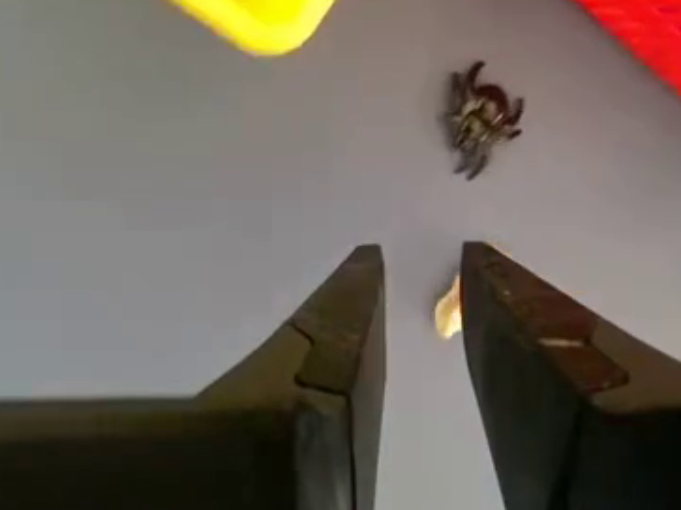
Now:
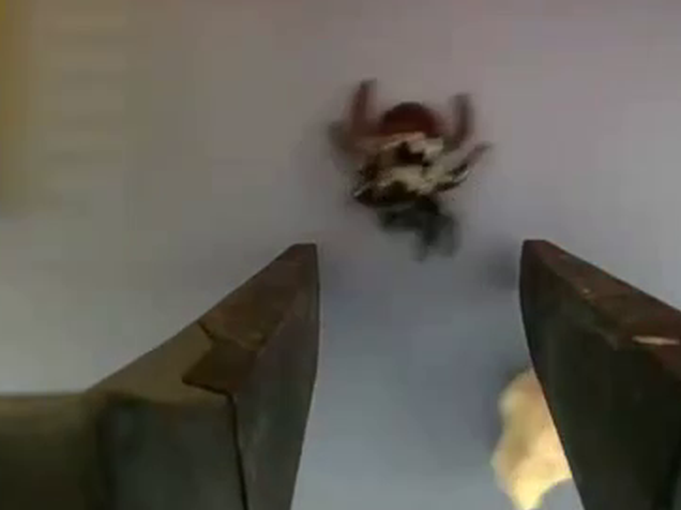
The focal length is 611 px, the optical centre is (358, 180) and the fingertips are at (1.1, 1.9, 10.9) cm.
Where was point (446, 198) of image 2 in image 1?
[492, 148]
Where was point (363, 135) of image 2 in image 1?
[468, 88]
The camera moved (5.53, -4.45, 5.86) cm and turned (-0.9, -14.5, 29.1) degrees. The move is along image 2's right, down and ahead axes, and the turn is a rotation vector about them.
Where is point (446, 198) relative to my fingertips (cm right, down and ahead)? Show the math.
In image 1: (492, 148)
Lens distortion: small
With the camera's turn undone = (492, 148) rotated by (0.9, 14.5, -29.1) degrees = (621, 28)
Parallax in x = 621 - 446 = 175 px
Pixels from centre = 621 - 358 = 263 px
Depth = (focal length × move right - pixels from centre × move ahead) / parallax = (611 × 5.53 - 263 × 5.86) / 175 = (3378.83 - 1541.18) / 175 = 1837.65 / 175 = 10.5 cm
Right of the camera = (x - centre x) × depth / focal length = (446 - 358) × 10.5 / 611 = 1.5 cm
Down from the camera = (y - centre y) × depth / focal length = (198 - 180) × 10.5 / 611 = 0.3 cm
Offset = (right, down, depth) - fingertips = (1.5, 0.3, 10.5) - (1.1, 1.9, 10.9) = (0.4, -1.6, -0.4) cm
Between the fingers? maybe
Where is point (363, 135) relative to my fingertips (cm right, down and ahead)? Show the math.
In image 1: (468, 88)
Lens distortion: small
With the camera's turn undone = (468, 88) rotated by (0.9, 14.5, -29.1) degrees = (564, -14)
Parallax in x = 564 - 363 = 201 px
Pixels from centre = 564 - 358 = 206 px
Depth = (focal length × move right - pixels from centre × move ahead) / parallax = (611 × 5.53 - 206 × 5.86) / 201 = (3378.83 - 1207.16) / 201 = 2171.67 / 201 = 10.8 cm
Right of the camera = (x - centre x) × depth / focal length = (363 - 358) × 10.8 / 611 = 0.1 cm
Down from the camera = (y - centre y) × depth / focal length = (135 - 180) × 10.8 / 611 = -0.8 cm
Offset = (right, down, depth) - fingertips = (0.1, -0.8, 10.8) - (1.1, 1.9, 10.9) = (-1.0, -2.7, -0.1) cm
Between the fingers? no
